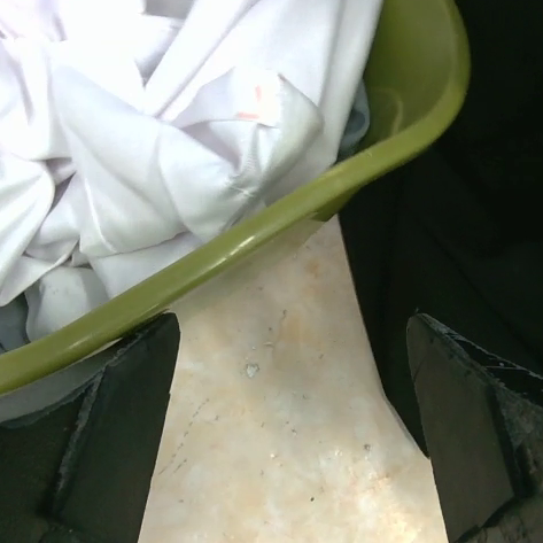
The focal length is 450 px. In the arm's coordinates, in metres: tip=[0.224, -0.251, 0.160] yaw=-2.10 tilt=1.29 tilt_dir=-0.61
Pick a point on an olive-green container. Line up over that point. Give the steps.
Olive-green container: pixel (418, 60)
Spot straight below the gripper: (234, 388)
Offset right in the picture: about 0.059 m
Offset up in the picture: about 0.132 m
Picture right, in the arm's axes = (cos(yaw), sin(yaw)) = (cos(-2.10), sin(-2.10)) = (-0.505, -0.863)
Picture up, in the arm's axes = (-sin(yaw), cos(yaw)) = (0.863, -0.505)
Move = offset right * picture right + offset up * picture up = 0.059 * (-0.505, -0.863) + 0.132 * (0.863, -0.505) = (0.084, -0.118) m
Target = tip + move = (0.224, -0.251) + (0.084, -0.118) = (0.308, -0.369) m
Distance to move = sqrt(0.084^2 + (-0.118)^2) = 0.145 m
Lined up before the move (within 0.02 m)? 0.145 >= 0.02, so no
